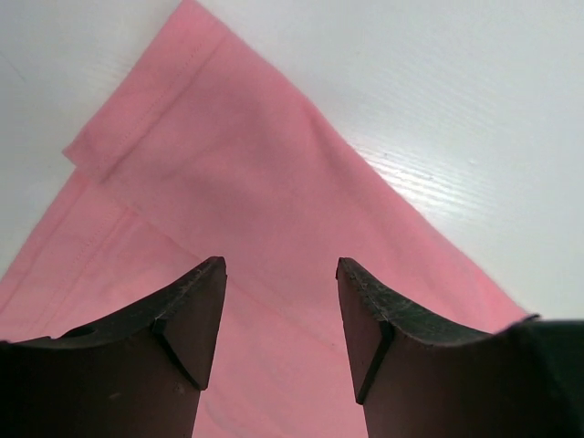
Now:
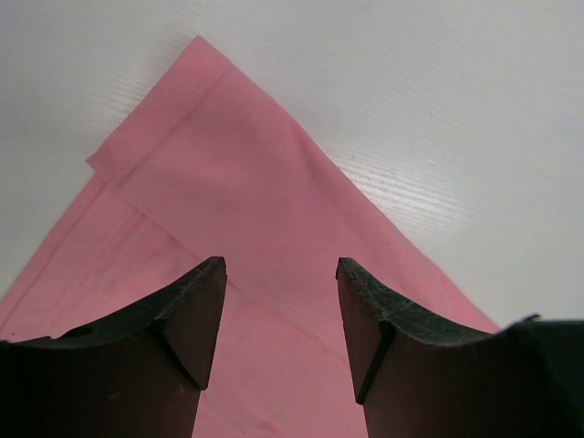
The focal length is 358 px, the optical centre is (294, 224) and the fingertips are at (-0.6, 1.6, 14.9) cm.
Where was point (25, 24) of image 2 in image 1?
out of view
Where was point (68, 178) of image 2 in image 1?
[46, 172]
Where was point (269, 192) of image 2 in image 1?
[278, 184]
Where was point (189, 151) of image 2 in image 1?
[182, 137]
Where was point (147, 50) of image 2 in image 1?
[132, 18]
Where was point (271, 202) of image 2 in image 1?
[280, 195]
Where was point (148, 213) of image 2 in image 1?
[139, 211]
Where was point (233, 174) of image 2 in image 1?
[235, 164]
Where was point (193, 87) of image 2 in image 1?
[185, 60]
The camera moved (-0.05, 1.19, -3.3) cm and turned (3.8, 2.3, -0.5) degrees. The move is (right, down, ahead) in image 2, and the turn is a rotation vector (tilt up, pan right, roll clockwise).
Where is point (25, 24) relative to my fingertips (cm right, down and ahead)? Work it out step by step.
Match in image 1: out of view, so can't triangulate
Depth ≈ 19.0 cm
Right of the camera ≈ -14.5 cm
Down from the camera ≈ -10.7 cm
Offset = (right, down, depth) − fingertips = (-14.5, -10.7, 19.0) − (-0.6, 1.6, 14.9) = (-13.9, -12.3, 4.1) cm
Between the fingers? no
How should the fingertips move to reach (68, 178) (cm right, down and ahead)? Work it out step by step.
Match in image 1: (46, 172)
Lens distortion: small
Without the rotation = (46, 172) rotated by (-3.8, -2.3, 0.5) degrees = (27, 193)
Parallax in x = 27 − 68 = -41 px
Pixels from centre = 27 − 294 = -267 px
Depth = (focal length × move right − pixels from centre × move ahead) / parallax = (358 × (-0.05) − (-267) × (-3.3)) / (-41) = (-17.9 − 881.1) / (-41) = -899 / (-41) = 21.9 cm
Right of the camera ≈ -14.0 cm
Down from the camera ≈ -2.8 cm
Offset = (right, down, depth) − fingertips = (-14.0, -2.8, 21.9) − (-0.6, 1.6, 14.9) = (-13.4, -4.4, 7.0) cm
Between the fingers? no
